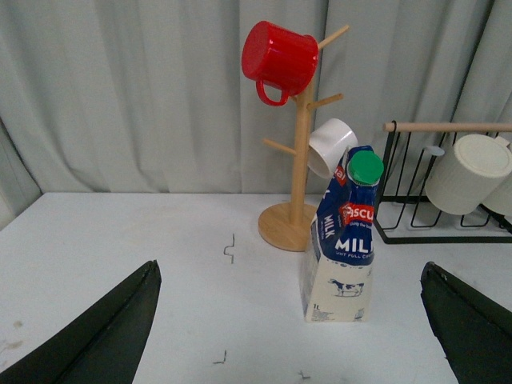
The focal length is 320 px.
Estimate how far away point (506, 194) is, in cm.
45.0
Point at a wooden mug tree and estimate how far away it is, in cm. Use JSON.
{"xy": [285, 222], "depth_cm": 53.2}
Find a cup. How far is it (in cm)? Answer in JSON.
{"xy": [280, 58], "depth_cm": 35.2}
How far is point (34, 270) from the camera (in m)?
0.454
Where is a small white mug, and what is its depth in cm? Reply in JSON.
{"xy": [475, 166], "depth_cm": 41.0}
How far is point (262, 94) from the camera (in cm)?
37.9
